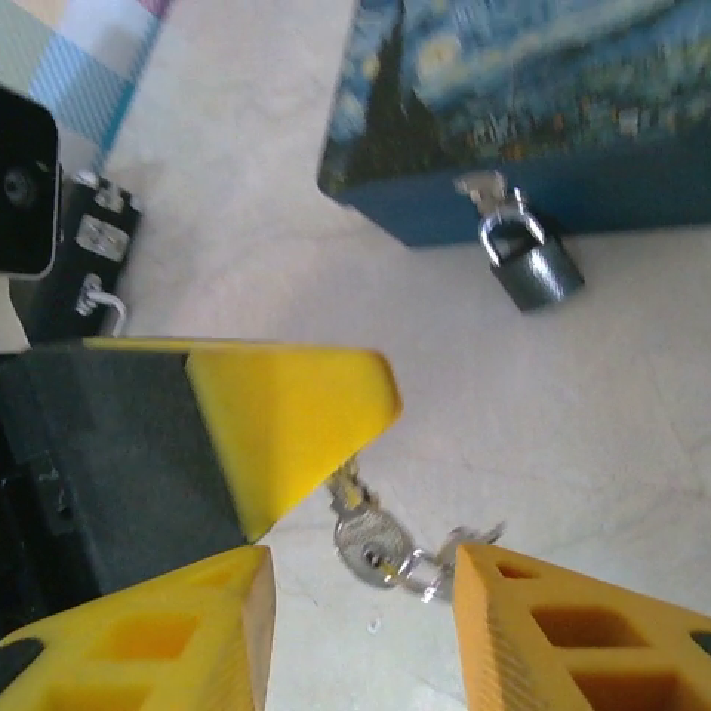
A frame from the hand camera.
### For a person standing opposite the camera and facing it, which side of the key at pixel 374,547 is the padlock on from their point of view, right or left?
left

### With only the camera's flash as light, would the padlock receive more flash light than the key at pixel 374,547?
no

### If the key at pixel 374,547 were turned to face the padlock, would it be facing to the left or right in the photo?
right

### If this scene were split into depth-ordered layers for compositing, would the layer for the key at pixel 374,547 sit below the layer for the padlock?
no

